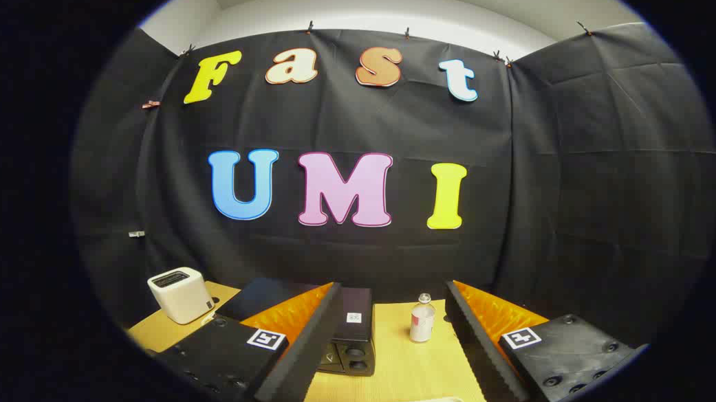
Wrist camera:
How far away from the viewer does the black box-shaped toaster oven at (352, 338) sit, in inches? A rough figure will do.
13 inches
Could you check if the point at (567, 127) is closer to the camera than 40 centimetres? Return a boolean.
False
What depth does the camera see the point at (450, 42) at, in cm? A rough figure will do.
90 centimetres
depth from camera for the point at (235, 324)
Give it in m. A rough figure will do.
0.07 metres
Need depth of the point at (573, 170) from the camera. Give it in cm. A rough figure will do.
56 centimetres
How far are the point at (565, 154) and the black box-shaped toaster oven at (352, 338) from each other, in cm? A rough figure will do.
101 centimetres
